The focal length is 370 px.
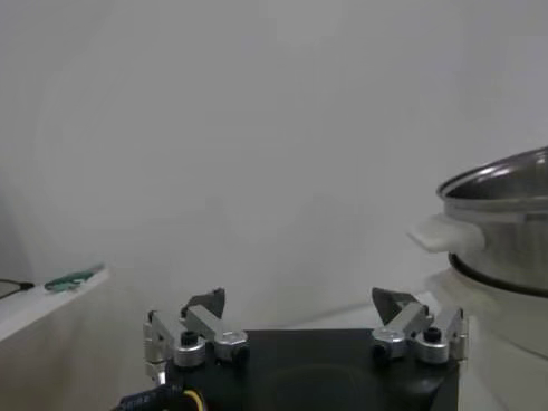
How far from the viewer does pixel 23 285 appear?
0.67 meters

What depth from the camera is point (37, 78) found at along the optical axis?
702 mm

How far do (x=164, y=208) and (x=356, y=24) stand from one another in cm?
47.7

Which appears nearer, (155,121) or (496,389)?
(496,389)

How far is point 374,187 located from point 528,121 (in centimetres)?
27.9

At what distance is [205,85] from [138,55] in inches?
5.43

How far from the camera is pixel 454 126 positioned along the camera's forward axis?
62.6 centimetres

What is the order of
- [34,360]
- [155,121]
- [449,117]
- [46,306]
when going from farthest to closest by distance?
[34,360] → [155,121] → [449,117] → [46,306]

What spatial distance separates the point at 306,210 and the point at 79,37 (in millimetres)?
530

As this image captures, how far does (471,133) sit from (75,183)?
2.416 feet

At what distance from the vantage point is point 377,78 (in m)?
0.63

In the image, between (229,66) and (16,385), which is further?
(16,385)

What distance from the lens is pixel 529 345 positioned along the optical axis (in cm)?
28.1

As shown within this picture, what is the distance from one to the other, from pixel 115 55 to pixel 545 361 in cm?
75.8

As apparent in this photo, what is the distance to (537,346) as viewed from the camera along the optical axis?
0.901 ft

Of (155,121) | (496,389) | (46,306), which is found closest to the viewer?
(496,389)

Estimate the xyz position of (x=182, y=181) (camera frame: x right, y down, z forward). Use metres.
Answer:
(-0.171, -0.045, 0.690)

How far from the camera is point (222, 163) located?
0.68 meters

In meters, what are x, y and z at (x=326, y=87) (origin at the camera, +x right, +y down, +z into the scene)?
(0.092, -0.206, 0.643)

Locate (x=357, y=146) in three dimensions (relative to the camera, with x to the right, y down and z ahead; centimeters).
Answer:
(14.9, -10.4, 64.9)

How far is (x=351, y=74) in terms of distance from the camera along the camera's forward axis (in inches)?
25.05

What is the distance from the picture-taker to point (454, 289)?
1.090 ft

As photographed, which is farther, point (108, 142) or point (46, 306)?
point (108, 142)
